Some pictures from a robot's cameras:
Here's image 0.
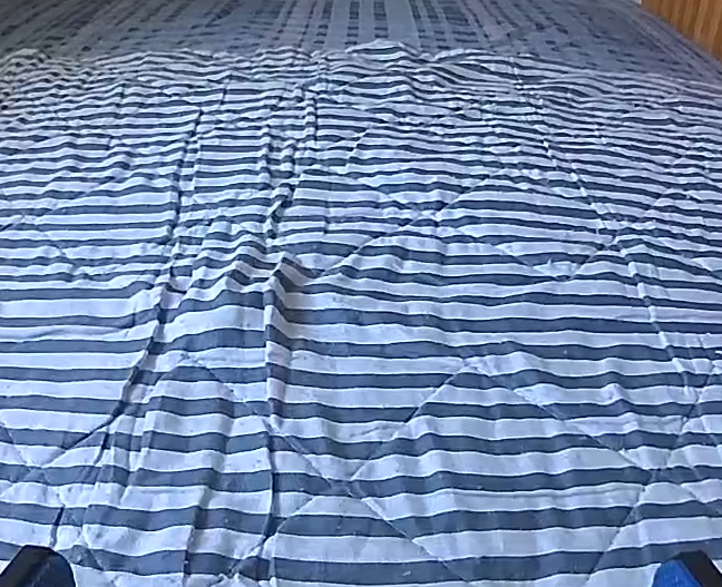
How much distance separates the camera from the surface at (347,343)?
34.8 centimetres.

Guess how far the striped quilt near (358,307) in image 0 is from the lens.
36.8 centimetres.

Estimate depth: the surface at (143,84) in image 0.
65.3 centimetres.

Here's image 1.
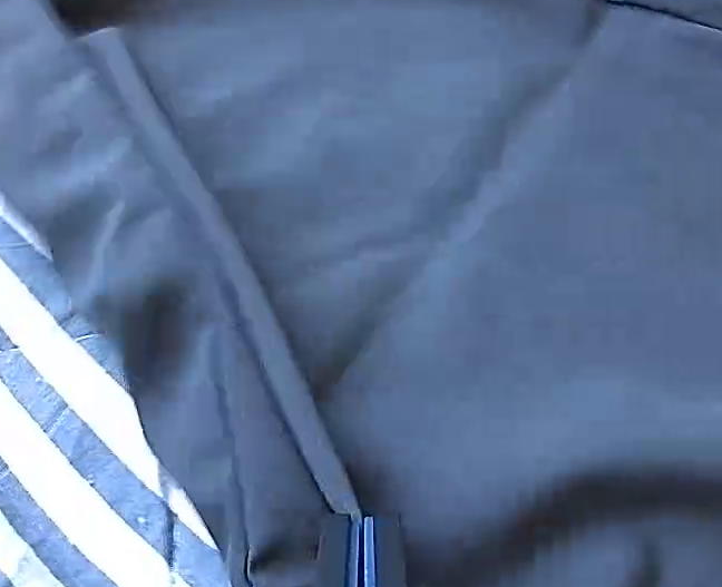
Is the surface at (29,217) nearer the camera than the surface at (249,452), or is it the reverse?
The surface at (249,452).

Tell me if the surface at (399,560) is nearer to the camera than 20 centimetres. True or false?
True.

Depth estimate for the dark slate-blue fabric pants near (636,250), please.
15.8 centimetres.

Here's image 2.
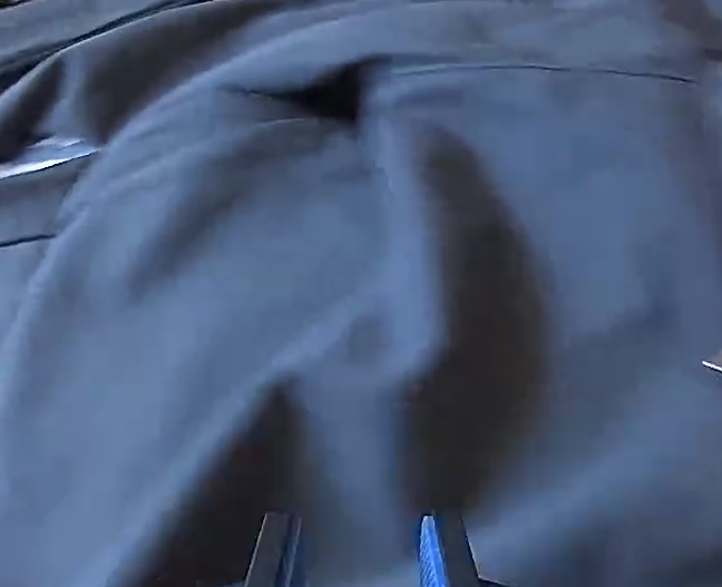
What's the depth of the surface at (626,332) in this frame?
16.9 centimetres.

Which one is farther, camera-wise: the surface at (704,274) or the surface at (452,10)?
The surface at (452,10).

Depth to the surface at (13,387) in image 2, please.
22.5 centimetres.

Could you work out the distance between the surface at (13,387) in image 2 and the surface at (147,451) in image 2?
6.8 centimetres.

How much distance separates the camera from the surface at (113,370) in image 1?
15.1 centimetres.

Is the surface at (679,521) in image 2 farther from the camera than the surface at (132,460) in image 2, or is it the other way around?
The surface at (132,460) in image 2.

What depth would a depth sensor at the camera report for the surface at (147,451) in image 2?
19.8 centimetres.

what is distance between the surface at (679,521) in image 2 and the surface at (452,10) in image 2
19.5 centimetres.

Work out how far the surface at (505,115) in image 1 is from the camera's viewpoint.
18.1 centimetres.

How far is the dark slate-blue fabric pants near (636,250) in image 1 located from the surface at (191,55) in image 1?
14.3 centimetres.

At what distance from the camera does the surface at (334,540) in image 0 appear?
25.0 centimetres.

